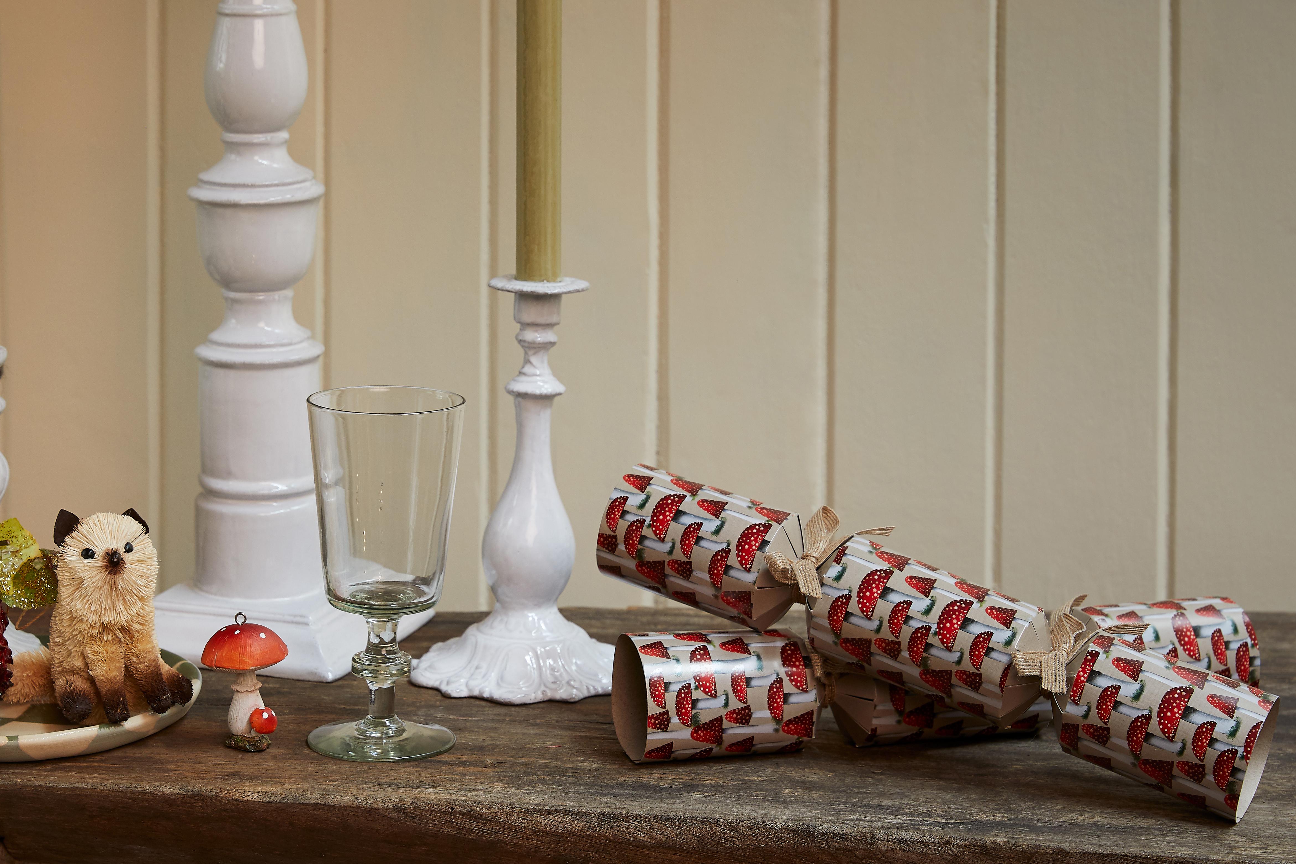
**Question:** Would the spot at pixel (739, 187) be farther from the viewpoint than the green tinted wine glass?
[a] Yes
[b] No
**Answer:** a

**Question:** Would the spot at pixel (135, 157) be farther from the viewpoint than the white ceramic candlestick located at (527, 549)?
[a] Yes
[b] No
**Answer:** a

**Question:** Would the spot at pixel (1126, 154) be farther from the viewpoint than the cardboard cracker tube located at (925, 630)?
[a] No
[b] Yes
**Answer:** b

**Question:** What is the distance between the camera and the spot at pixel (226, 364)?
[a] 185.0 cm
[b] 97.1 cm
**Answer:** b

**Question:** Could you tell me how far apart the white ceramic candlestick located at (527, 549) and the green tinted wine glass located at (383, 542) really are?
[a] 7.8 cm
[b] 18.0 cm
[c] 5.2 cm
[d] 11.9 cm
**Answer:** d

